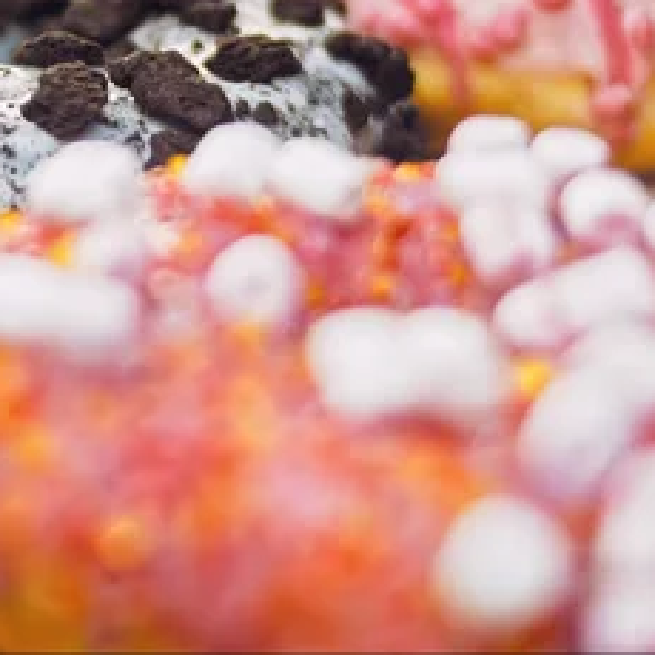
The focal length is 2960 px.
[INFO] the chocolate cookie crumb near (172, 89) depth value (cm): 35
[INFO] range to the white sprinkle near (38, 303) (cm): 29
